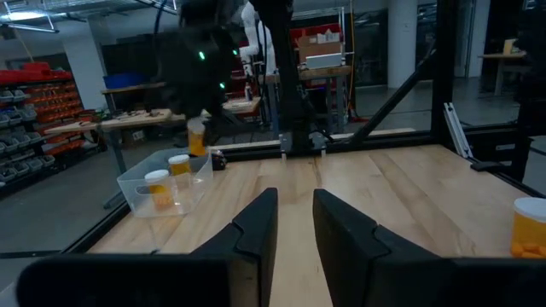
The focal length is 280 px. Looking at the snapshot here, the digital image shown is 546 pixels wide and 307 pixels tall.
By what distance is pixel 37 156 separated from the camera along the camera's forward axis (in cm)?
390.4

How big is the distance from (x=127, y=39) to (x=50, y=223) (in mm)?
3584

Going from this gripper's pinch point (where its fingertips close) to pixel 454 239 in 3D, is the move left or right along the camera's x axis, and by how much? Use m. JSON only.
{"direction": "right", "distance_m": 0.232}

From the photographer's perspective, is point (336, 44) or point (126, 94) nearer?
point (336, 44)

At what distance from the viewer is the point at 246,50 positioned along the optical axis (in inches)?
95.13

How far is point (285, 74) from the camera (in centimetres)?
66.9

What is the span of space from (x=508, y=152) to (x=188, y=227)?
828mm

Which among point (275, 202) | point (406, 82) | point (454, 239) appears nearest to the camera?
point (275, 202)

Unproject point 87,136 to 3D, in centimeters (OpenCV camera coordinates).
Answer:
(-330.1, -34.0, 481.1)

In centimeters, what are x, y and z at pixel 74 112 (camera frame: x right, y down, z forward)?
(-339.5, -73.2, 462.7)

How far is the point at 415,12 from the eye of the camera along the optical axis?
4.55m

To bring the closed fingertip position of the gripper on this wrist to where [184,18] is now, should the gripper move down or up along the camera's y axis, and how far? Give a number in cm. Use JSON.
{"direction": "up", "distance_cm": 21.5}

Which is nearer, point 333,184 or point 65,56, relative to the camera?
point 333,184

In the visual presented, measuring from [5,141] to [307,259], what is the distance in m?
4.90

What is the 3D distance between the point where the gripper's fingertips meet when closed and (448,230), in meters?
0.38

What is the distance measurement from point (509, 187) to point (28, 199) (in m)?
4.28

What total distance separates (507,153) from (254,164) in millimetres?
680

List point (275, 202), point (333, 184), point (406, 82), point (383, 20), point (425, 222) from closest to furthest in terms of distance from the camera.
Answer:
point (275, 202), point (425, 222), point (333, 184), point (406, 82), point (383, 20)

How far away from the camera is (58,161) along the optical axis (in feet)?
13.51

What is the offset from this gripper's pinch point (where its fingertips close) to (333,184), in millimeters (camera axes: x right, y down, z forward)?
(111, 39, 458)

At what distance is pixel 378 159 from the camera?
2.206ft

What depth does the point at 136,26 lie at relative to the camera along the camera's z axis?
4.86 meters

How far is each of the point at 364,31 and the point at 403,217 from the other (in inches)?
200.08

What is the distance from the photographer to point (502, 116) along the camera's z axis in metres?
3.26

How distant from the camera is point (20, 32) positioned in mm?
4439

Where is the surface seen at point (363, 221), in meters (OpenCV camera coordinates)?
(0.025, 0.018, 0.076)

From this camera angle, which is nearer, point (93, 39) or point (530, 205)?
point (530, 205)
